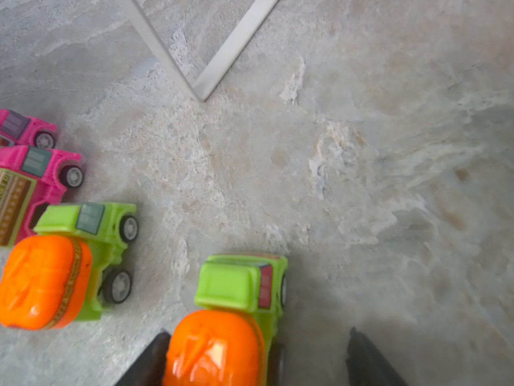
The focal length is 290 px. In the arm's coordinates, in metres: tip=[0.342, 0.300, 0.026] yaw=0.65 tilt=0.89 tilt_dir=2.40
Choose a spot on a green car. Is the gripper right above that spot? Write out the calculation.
Green car: at (243, 278)
Spot straight below the gripper: (256, 349)
Error right in the image ≈ 0.000 m
Error up in the image ≈ 0.019 m
Image right, in the arm's axes = (cos(yaw), sin(yaw)) = (cos(0.65), sin(0.65)) = (0.796, 0.605)
Image up, in the arm's axes = (-sin(yaw), cos(yaw)) = (-0.605, 0.796)
Move = error right · image right + error up · image up = 0.000 · (0.796, 0.605) + 0.019 · (-0.605, 0.796) = (-0.011, 0.015) m
Target = tip + move = (0.342, 0.300) + (-0.011, 0.015) = (0.331, 0.315) m
Distance to move = √((-0.011)² + 0.015²) = 0.019 m
Lined up (within 0.02 m)? 0.019 < 0.02, so yes
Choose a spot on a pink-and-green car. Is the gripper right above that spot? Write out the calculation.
Pink-and-green car: at (24, 179)
Spot straight below the gripper: (256, 349)
Error right in the image ≈ -0.101 m
Error up in the image ≈ 0.062 m
Image right, in the arm's axes = (cos(yaw), sin(yaw)) = (cos(0.65), sin(0.65)) = (0.796, 0.605)
Image up, in the arm's axes = (-sin(yaw), cos(yaw)) = (-0.605, 0.796)
Move = error right · image right + error up · image up = -0.101 · (0.796, 0.605) + 0.062 · (-0.605, 0.796) = (-0.118, -0.012) m
Target = tip + move = (0.342, 0.300) + (-0.118, -0.012) = (0.224, 0.288) m
Distance to move = √((-0.118)² + (-0.012)²) = 0.119 m
Lined up (within 0.02 m)? 0.119 ≥ 0.02, so no
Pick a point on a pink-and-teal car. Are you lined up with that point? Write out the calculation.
Pink-and-teal car: at (24, 130)
Spot straight below the gripper: (256, 349)
Error right in the image ≈ -0.123 m
Error up in the image ≈ 0.093 m
Image right, in the arm's axes = (cos(yaw), sin(yaw)) = (cos(0.65), sin(0.65)) = (0.796, 0.605)
Image up, in the arm's axes = (-sin(yaw), cos(yaw)) = (-0.605, 0.796)
Move = error right · image right + error up · image up = -0.123 · (0.796, 0.605) + 0.093 · (-0.605, 0.796) = (-0.154, 0.000) m
Target = tip + move = (0.342, 0.300) + (-0.154, 0.000) = (0.188, 0.300) m
Distance to move = √((-0.154)² + 0.000²) = 0.154 m
Lined up (within 0.02 m)? 0.154 ≥ 0.02, so no
